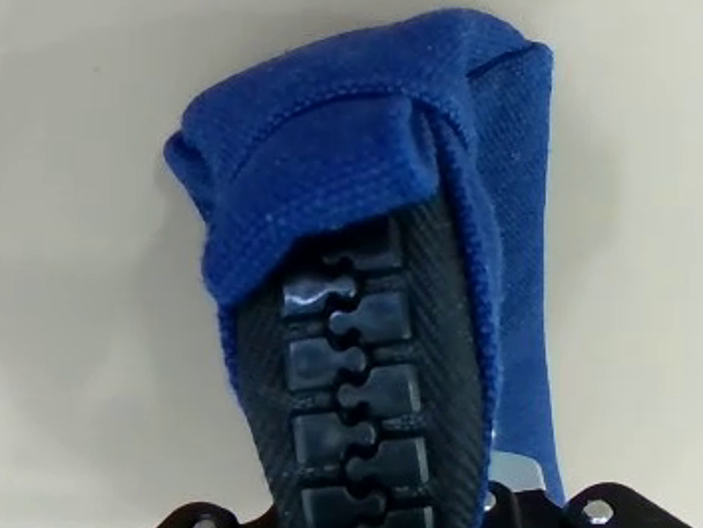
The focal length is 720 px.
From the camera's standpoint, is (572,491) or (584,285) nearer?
(584,285)

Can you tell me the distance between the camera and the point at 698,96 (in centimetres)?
14.4

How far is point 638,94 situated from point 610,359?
8.2 centimetres

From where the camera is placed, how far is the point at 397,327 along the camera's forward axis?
2.80 inches

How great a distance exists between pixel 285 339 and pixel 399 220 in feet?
0.055

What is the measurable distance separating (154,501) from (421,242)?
18.5cm

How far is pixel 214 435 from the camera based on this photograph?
20.3cm

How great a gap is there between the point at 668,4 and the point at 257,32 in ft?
0.273

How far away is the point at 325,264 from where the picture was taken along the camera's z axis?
0.237ft

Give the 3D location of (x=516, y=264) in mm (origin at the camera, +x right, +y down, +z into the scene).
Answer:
(32, 0, 140)

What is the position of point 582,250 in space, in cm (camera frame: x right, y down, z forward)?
(5.6, -0.3, 16.9)

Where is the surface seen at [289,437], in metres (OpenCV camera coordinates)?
(-0.007, 0.018, 0.075)

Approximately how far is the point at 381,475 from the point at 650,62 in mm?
109

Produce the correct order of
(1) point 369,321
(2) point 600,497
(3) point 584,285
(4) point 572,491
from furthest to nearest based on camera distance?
(4) point 572,491, (3) point 584,285, (2) point 600,497, (1) point 369,321

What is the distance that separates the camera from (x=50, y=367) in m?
0.183

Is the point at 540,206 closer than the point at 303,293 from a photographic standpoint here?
No

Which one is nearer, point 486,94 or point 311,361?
point 311,361

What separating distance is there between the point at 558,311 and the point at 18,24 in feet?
0.470

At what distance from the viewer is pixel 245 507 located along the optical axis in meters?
0.225

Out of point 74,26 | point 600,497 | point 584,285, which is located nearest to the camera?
point 600,497

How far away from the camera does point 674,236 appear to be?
6.62 inches

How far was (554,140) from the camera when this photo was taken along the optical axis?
15.0 cm

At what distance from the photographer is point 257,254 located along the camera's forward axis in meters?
0.075
